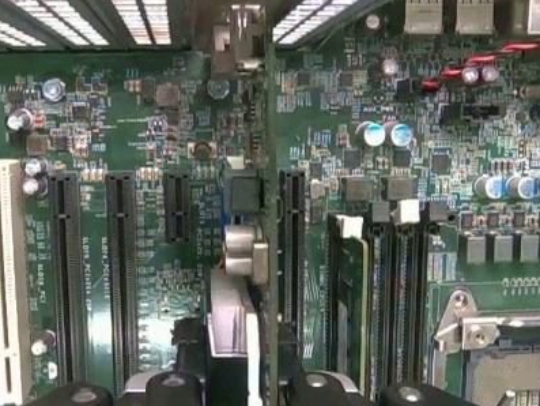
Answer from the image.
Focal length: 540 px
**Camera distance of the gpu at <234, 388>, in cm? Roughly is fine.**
12 cm

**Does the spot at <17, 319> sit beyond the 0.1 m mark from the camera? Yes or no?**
Yes

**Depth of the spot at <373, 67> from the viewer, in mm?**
199 mm

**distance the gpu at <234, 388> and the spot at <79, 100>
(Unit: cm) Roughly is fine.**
12 cm

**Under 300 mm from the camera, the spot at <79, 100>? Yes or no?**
Yes

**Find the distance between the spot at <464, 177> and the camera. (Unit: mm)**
211 mm

